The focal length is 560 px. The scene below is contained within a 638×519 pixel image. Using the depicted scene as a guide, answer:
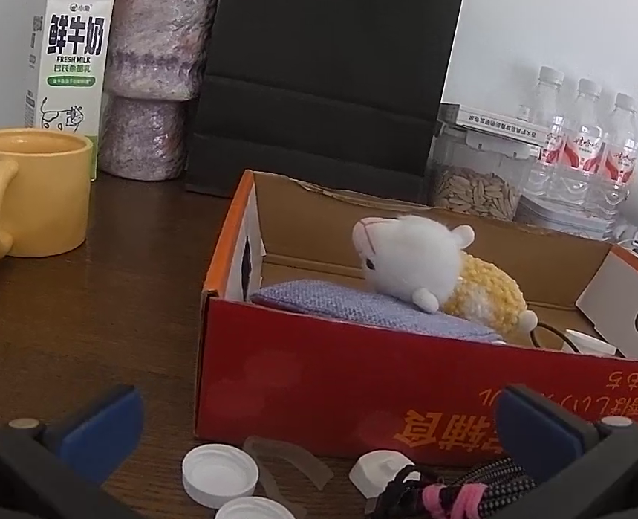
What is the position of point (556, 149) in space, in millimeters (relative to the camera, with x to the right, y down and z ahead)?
(307, -141, 662)

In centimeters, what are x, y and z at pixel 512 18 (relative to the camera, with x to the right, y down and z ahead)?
(25.4, -31.5, 64.9)

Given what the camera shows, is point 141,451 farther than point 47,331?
No

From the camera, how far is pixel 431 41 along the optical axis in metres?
0.549

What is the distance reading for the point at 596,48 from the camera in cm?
66.2

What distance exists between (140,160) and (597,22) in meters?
0.628

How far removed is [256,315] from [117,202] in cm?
36.0

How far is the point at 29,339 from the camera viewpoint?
0.893 feet

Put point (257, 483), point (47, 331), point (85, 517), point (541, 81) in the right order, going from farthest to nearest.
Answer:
point (541, 81) > point (47, 331) > point (257, 483) > point (85, 517)

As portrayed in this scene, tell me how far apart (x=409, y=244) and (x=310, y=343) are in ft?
0.329

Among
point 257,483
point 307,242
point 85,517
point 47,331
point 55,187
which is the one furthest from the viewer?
point 307,242

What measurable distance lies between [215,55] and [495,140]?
0.311 meters

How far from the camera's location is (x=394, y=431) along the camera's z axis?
0.757 ft

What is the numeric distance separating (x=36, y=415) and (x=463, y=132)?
497mm

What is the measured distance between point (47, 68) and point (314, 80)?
27.8cm

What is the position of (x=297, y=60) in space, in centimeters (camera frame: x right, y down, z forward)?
(-2.3, -20.9, 56.0)

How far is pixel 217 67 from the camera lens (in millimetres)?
559

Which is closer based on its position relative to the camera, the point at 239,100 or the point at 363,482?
the point at 363,482

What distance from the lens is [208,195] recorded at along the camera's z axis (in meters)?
0.589

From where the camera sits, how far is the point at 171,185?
1.969 feet

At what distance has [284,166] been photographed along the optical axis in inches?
23.36

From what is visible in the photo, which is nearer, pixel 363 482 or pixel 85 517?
pixel 85 517

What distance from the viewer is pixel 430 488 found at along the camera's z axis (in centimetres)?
19.3
